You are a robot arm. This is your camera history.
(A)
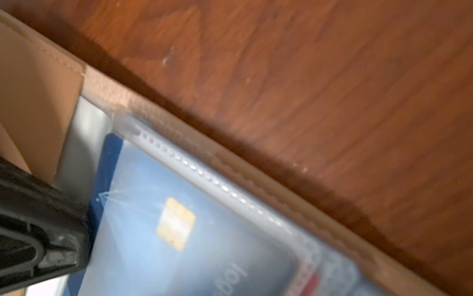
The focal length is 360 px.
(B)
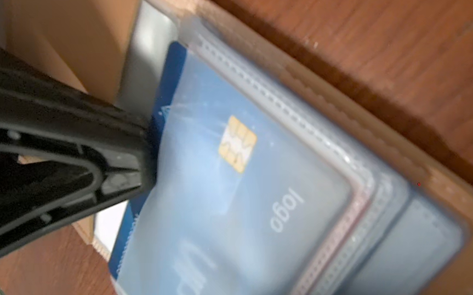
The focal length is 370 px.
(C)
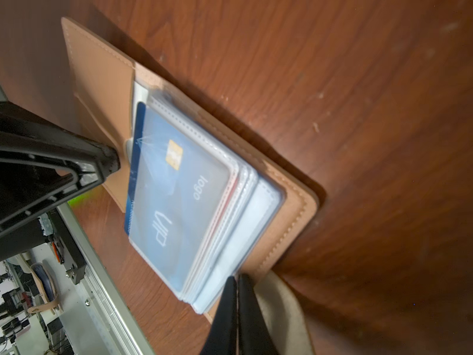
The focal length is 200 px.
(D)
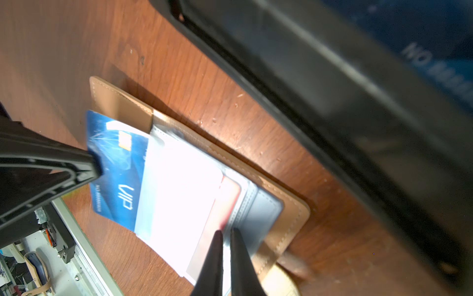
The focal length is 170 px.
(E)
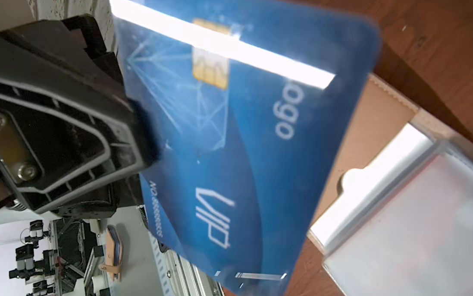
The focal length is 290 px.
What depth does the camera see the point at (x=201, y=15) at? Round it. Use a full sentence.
Seen from the camera, the point at (x=201, y=15) lies at a depth of 7cm.
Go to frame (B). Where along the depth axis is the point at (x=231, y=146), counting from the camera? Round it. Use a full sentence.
The camera sees the point at (x=231, y=146) at a depth of 9cm.
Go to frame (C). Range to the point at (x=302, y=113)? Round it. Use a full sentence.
Looking through the camera, the point at (x=302, y=113) is about 6cm away.
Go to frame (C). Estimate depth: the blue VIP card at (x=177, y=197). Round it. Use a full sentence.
Along the camera's viewing axis, the blue VIP card at (x=177, y=197) is 10cm out.
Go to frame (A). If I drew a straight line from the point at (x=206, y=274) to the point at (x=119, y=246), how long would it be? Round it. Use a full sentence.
Measured in 3D, the distance from the point at (x=206, y=274) to the point at (x=119, y=246) is 3cm.
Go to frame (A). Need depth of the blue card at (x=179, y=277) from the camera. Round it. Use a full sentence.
From the look of it, the blue card at (x=179, y=277) is 10cm from the camera.
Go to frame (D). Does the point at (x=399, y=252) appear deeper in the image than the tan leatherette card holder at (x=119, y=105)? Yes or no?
no
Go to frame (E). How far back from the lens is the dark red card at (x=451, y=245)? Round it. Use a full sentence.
The camera is separated from the dark red card at (x=451, y=245) by 15cm.
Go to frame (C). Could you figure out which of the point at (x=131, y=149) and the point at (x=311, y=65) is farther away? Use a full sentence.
Between the point at (x=131, y=149) and the point at (x=311, y=65), the one lying at greater depth is the point at (x=131, y=149).
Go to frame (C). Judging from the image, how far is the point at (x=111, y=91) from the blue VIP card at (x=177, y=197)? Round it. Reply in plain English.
Straight-line distance, the point at (x=111, y=91) to the blue VIP card at (x=177, y=197): 7cm.
